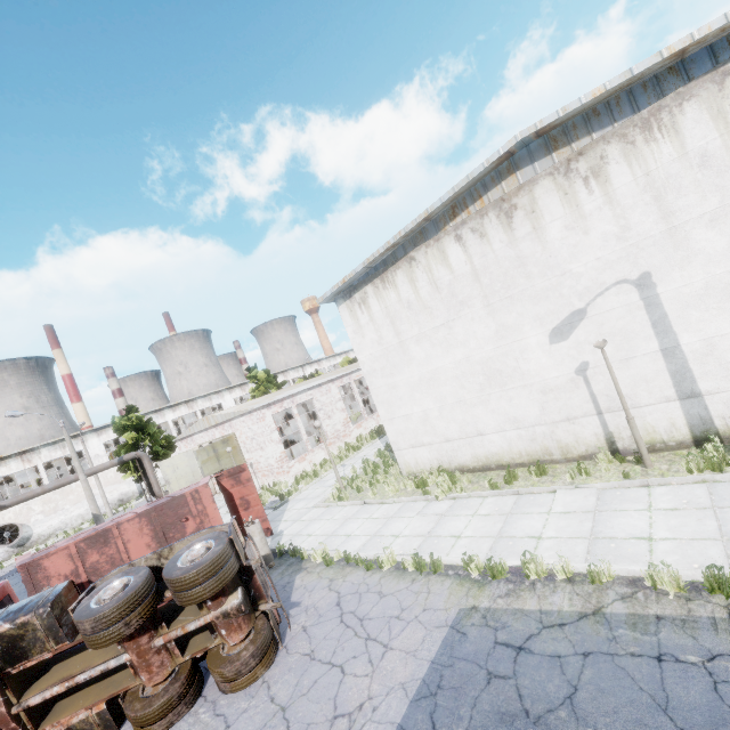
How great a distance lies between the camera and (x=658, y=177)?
838 cm

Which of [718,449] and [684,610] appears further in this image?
[718,449]

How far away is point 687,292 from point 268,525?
1494cm

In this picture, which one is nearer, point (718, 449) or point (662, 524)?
point (662, 524)

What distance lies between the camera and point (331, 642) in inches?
287

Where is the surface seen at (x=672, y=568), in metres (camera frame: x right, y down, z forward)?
(4.60, 3.05, 5.46)

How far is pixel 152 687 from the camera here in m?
7.14

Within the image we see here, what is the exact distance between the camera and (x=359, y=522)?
40.9 feet

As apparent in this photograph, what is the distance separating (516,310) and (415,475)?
7.41m

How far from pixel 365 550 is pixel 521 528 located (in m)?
4.37

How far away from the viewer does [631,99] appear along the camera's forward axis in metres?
8.35

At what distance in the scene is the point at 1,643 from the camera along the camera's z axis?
652 centimetres

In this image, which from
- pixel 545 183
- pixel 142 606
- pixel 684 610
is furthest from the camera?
pixel 545 183

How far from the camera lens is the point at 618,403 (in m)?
9.84

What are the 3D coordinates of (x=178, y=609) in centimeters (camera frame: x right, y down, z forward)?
(-395, 519, 774)

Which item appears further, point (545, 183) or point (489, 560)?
point (545, 183)

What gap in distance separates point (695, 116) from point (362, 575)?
42.3ft

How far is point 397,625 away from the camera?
705 cm

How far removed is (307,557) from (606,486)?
8.57m

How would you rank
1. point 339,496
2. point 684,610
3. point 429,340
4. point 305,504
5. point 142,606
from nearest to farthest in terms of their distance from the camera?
point 684,610 < point 142,606 < point 429,340 < point 339,496 < point 305,504

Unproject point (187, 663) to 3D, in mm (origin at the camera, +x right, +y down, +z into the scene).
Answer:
(-3552, 5972, 7309)

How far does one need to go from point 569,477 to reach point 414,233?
342 inches

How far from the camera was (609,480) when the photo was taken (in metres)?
9.15
